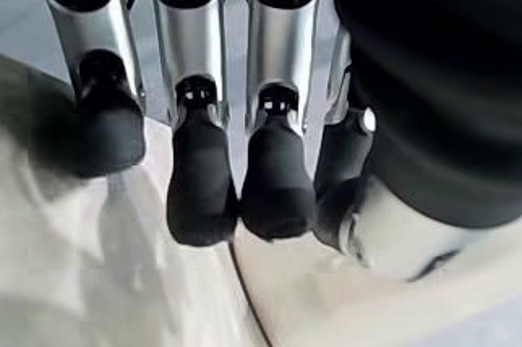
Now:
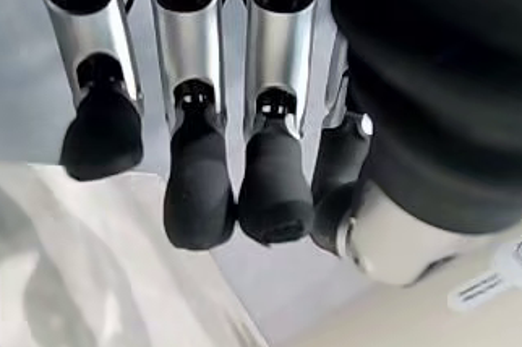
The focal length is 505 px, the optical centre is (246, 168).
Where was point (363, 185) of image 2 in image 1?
on the gripper
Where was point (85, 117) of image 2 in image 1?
on the gripper
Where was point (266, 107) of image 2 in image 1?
moved
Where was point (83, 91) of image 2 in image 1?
on the gripper
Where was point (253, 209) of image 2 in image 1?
on the gripper
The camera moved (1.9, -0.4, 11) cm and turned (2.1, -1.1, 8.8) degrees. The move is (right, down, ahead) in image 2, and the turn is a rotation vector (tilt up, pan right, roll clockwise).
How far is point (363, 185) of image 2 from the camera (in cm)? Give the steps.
Same point in image 1: it moves with the camera, so can't triangulate
Depth by eye ≈ 10.0 cm
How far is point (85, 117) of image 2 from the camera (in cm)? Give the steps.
Same point in image 1: it moves with the camera, so can't triangulate
Depth by eye ≈ 12.3 cm
